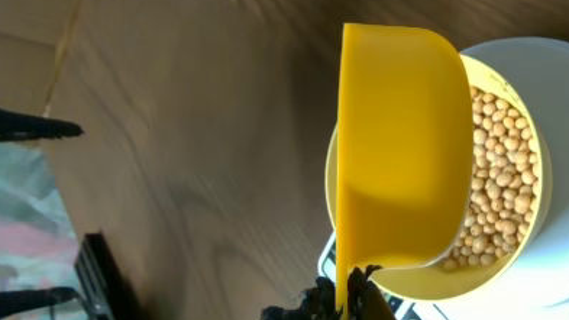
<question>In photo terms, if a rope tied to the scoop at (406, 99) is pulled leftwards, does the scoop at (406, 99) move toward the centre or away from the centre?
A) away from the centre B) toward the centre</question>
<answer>B</answer>
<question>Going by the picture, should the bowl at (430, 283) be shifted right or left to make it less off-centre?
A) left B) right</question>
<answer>A</answer>
